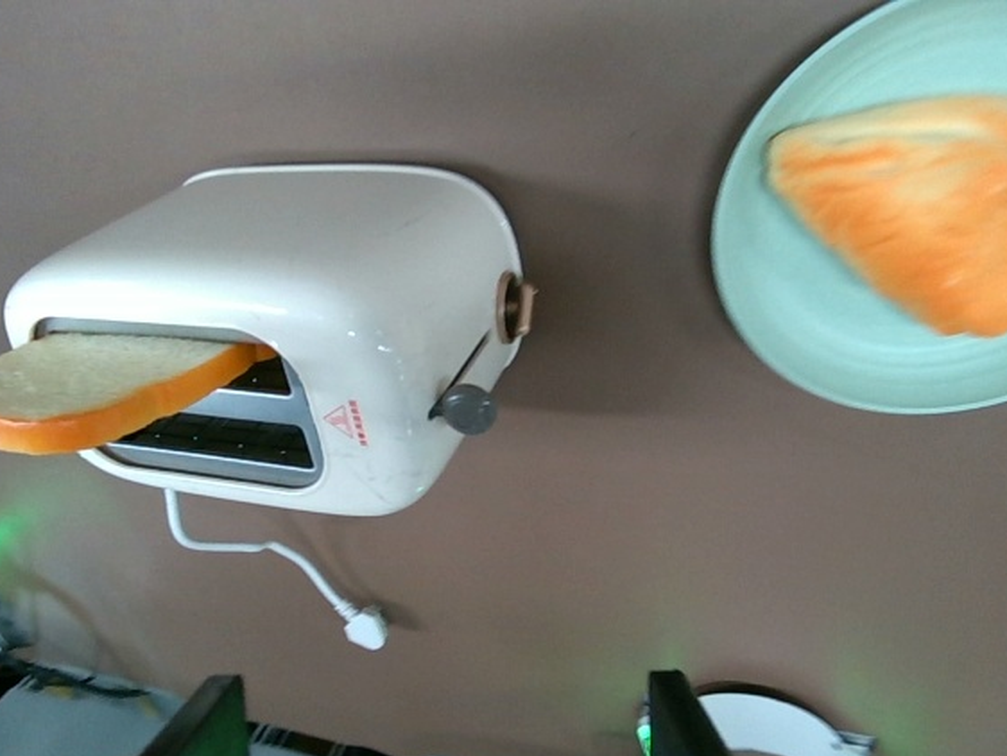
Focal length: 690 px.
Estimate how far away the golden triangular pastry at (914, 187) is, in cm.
30.3
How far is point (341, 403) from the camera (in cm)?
29.0
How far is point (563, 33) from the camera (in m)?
0.33
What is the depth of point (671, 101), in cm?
33.3
